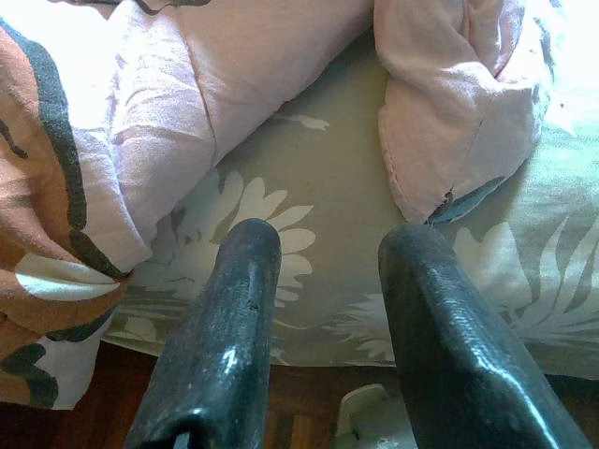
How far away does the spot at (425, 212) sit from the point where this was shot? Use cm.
16.1cm
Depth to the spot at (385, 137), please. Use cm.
16.3cm
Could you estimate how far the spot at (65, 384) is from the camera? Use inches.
7.4in
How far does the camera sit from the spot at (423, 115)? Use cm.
14.7cm
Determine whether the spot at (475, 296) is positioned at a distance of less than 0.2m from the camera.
yes
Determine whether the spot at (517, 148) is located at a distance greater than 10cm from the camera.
yes
